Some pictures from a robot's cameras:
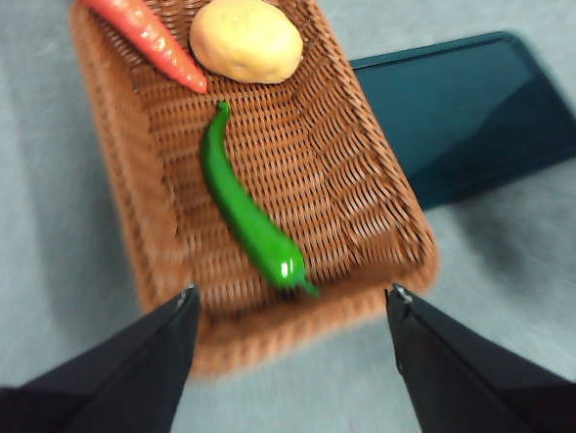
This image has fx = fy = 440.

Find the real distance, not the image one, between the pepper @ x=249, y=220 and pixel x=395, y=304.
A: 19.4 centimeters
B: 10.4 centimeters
A
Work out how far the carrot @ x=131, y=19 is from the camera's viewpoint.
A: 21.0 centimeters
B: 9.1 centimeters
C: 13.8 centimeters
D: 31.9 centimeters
D
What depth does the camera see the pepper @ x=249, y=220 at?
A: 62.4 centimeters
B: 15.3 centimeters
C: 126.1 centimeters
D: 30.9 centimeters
D
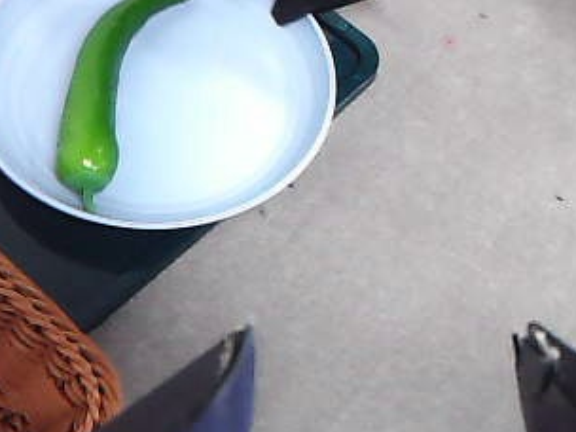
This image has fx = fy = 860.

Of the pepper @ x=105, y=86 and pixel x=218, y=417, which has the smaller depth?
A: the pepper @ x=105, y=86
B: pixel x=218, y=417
B
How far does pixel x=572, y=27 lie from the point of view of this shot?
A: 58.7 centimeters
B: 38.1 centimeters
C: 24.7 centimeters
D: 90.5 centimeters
A
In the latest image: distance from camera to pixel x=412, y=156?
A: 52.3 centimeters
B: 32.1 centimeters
A
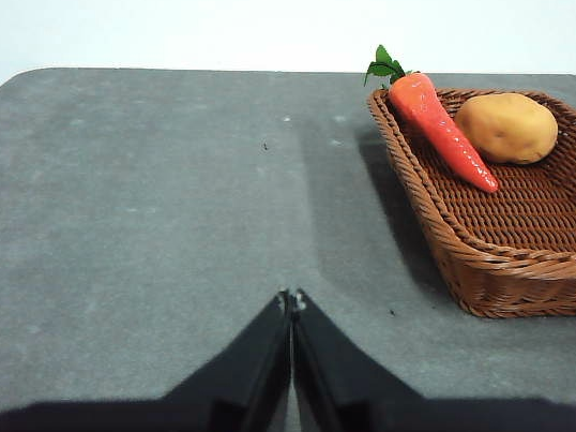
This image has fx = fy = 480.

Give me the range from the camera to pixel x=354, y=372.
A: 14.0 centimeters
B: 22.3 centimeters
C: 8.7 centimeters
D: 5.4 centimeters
C
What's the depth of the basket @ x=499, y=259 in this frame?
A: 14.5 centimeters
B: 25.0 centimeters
B
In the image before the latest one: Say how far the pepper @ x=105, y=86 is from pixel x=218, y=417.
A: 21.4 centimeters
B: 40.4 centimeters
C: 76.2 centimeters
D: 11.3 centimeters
B
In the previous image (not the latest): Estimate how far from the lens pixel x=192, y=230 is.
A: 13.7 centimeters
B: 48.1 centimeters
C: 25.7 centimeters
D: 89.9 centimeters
B
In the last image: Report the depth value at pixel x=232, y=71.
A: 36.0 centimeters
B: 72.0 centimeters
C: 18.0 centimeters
B
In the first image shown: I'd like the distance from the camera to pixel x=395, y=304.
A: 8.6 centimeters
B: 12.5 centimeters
B
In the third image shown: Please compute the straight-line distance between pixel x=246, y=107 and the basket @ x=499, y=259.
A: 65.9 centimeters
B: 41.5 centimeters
B
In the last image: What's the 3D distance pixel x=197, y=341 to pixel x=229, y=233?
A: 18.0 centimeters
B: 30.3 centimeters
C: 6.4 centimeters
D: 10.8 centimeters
D
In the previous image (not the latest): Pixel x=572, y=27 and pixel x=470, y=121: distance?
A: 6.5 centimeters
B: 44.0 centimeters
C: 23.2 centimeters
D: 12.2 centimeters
D
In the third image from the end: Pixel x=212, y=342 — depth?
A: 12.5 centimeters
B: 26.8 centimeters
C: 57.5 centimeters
B
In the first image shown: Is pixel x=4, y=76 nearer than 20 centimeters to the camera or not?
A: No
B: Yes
A
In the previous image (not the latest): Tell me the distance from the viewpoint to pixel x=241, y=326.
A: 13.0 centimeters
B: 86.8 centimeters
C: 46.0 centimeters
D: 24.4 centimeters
C
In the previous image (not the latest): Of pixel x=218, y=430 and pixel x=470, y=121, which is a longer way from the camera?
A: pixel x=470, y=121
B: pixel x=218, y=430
A
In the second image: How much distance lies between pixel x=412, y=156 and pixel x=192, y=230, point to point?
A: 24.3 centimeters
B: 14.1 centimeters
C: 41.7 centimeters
B
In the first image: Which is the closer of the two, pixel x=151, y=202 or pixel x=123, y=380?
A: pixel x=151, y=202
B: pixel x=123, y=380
B
